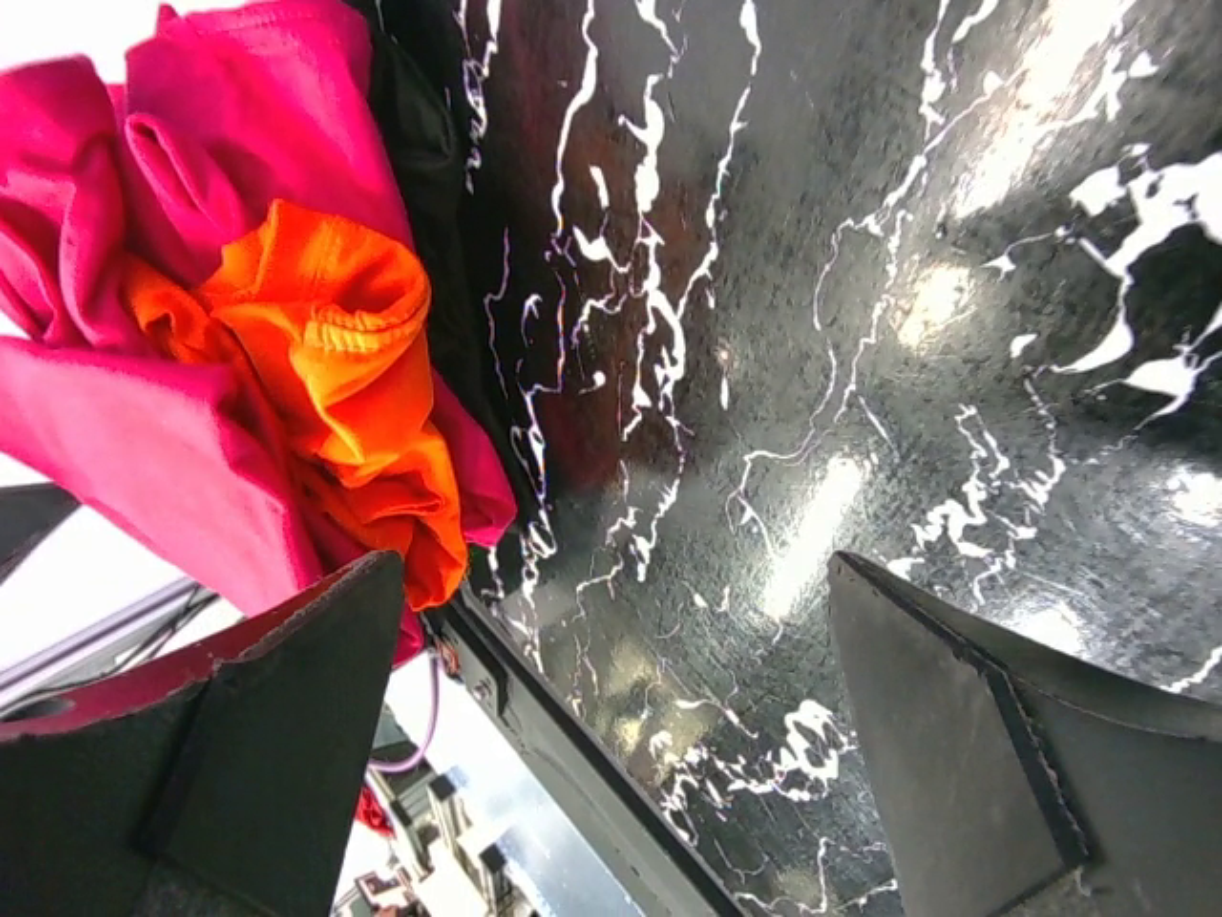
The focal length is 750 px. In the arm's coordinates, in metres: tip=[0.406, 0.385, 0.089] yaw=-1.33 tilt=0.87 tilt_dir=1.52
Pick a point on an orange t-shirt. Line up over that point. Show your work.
Orange t-shirt: pixel (312, 306)
Going straight down, the gripper lands at: (835, 421)
Gap right in the picture ~ -0.146 m
Gap up in the picture ~ 0.005 m
Picture right, in the arm's axes = (cos(yaw), sin(yaw)) = (cos(-1.33), sin(-1.33)) = (0.238, -0.971)
Picture up, in the arm's axes = (-sin(yaw), cos(yaw)) = (0.971, 0.238)
Move = gap right * picture right + gap up * picture up = -0.146 * (0.238, -0.971) + 0.005 * (0.971, 0.238) = (-0.030, 0.143) m
Goal = tip + move = (0.406, 0.385) + (-0.030, 0.143) = (0.376, 0.528) m
Length of the move = sqrt((-0.030)**2 + 0.143**2) = 0.146 m
Lined up to begin with (within 0.02 m)? 0.146 >= 0.02, so no
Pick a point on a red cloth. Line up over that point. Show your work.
Red cloth: pixel (243, 113)
Going straight down, the gripper lands at: (835, 421)
Gap right in the picture ~ -0.192 m
Gap up in the picture ~ 0.053 m
Picture right, in the arm's axes = (cos(yaw), sin(yaw)) = (cos(-1.33), sin(-1.33)) = (0.238, -0.971)
Picture up, in the arm's axes = (-sin(yaw), cos(yaw)) = (0.971, 0.238)
Move = gap right * picture right + gap up * picture up = -0.192 * (0.238, -0.971) + 0.053 * (0.971, 0.238) = (0.006, 0.199) m
Goal = tip + move = (0.406, 0.385) + (0.006, 0.199) = (0.412, 0.584) m
Length of the move = sqrt(0.006**2 + 0.199**2) = 0.199 m
Lined up to begin with (within 0.02 m)? 0.199 >= 0.02, so no
